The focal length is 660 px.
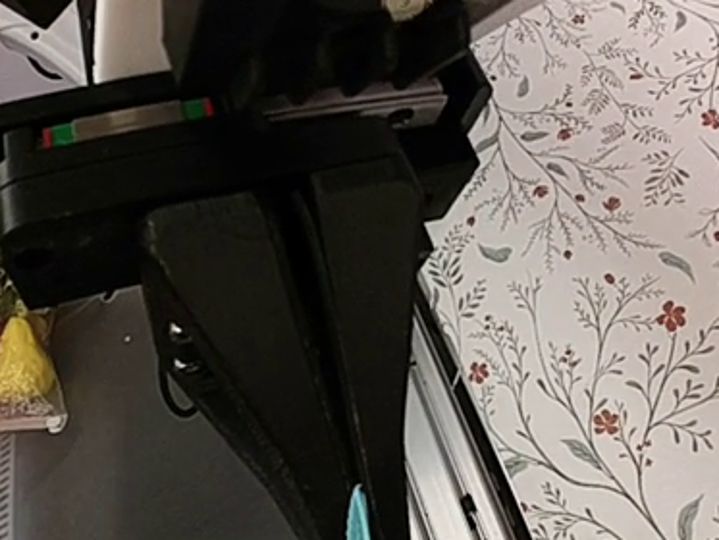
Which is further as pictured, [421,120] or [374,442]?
[421,120]

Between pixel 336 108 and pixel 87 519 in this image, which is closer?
pixel 336 108

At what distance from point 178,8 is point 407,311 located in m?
0.06

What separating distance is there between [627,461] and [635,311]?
96 mm

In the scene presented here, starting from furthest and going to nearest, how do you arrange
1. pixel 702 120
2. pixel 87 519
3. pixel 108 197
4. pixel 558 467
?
pixel 87 519 → pixel 702 120 → pixel 558 467 → pixel 108 197

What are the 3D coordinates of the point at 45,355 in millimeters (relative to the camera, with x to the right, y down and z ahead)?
(-331, 89, 634)

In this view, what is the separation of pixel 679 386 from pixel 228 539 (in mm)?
320

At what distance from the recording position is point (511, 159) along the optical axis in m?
0.50

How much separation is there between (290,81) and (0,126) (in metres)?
0.06

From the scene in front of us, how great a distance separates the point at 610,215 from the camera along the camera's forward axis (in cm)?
42.8

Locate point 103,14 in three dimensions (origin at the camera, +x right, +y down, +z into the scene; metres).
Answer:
(-0.041, -0.041, 0.095)

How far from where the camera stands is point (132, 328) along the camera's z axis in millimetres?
625

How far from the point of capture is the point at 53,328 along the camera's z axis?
0.70 metres

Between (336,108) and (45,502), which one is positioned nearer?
(336,108)

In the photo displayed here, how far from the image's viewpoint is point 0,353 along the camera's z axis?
0.61 metres

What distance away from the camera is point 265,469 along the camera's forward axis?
0.13m

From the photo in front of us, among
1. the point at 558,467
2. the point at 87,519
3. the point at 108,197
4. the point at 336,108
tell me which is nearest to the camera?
the point at 108,197

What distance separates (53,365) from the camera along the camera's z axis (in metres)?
0.64

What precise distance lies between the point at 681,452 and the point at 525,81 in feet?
1.11

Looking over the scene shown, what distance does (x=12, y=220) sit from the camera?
0.09 m

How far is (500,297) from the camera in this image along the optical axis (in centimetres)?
43.9

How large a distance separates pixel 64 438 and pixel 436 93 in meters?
0.59

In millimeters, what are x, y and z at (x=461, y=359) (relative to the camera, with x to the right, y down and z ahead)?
(68, 59, 428)
